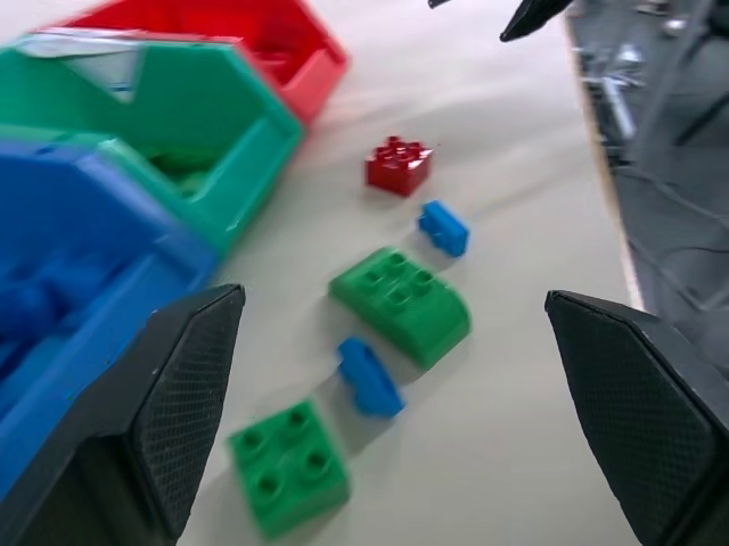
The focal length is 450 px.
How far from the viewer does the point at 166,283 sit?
7.07 inches

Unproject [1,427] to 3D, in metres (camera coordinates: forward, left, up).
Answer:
(0.128, 0.105, -0.044)

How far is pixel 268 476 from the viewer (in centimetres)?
14.1

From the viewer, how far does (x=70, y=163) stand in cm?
17.6

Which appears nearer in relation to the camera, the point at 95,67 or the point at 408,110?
the point at 95,67

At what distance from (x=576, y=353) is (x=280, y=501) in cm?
9.9

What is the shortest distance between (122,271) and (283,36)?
9.83 inches

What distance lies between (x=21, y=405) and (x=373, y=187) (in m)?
0.213

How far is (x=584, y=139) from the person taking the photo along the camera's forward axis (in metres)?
0.321

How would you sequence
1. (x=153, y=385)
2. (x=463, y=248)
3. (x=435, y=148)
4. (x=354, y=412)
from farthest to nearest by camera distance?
(x=435, y=148) → (x=463, y=248) → (x=354, y=412) → (x=153, y=385)

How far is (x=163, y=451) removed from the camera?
62mm

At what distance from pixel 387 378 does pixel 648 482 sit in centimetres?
12.0

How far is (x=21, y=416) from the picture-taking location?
0.131m

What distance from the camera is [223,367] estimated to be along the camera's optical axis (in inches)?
3.45

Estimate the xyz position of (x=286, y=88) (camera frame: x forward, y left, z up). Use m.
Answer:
(0.284, 0.050, 0.119)

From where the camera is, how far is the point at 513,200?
0.274 meters

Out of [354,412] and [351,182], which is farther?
[351,182]

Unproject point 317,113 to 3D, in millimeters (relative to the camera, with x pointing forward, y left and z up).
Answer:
(307, 33, 111)

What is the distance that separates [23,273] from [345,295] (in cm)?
15.5

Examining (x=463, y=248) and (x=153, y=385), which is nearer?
(x=153, y=385)

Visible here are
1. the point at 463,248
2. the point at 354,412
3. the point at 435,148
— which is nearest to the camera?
the point at 354,412

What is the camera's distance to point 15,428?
0.128m

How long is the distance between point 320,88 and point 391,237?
13.8cm
